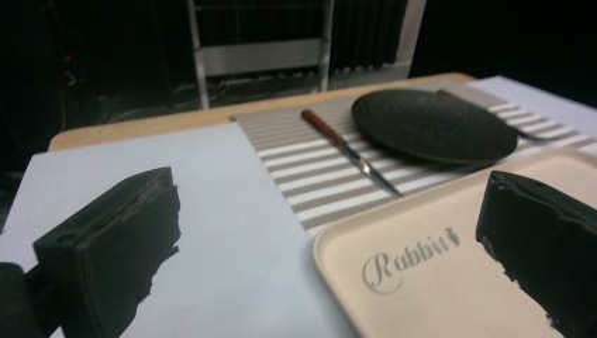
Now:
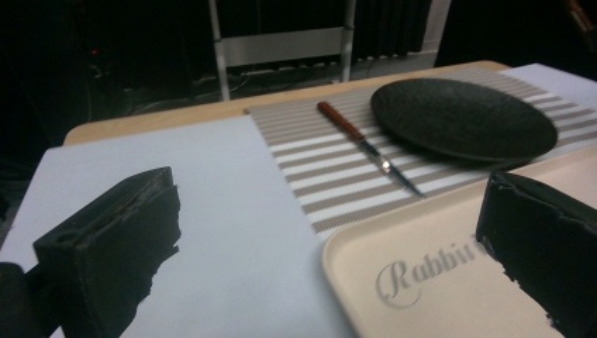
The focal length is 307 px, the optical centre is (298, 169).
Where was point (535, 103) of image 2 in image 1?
[498, 112]
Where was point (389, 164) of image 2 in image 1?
[370, 167]
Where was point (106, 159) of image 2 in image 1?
[96, 164]
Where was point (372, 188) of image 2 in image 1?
[355, 188]
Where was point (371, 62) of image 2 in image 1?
[348, 73]
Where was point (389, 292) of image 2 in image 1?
[374, 280]
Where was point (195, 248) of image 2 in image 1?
[193, 248]
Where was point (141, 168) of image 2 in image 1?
[132, 172]
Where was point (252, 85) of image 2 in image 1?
[232, 94]
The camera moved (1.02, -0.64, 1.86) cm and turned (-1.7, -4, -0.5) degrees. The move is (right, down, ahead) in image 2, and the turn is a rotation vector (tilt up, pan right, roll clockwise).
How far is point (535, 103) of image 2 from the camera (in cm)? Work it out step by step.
In image 1: (498, 112)
Lens distortion: small
Without the rotation = (498, 112) rotated by (1.7, 4, 0.5) degrees = (532, 101)
Shift in x = 532 - 535 = -3 px, too small to triangulate
Estimated depth: about 44.2 cm
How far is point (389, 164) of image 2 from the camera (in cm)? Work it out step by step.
In image 1: (370, 167)
Lens distortion: small
Without the rotation = (370, 167) rotated by (1.7, 4, 0.5) degrees = (393, 158)
Shift in y = 158 - 164 = -6 px, too small to triangulate
Estimated depth: about 31.8 cm
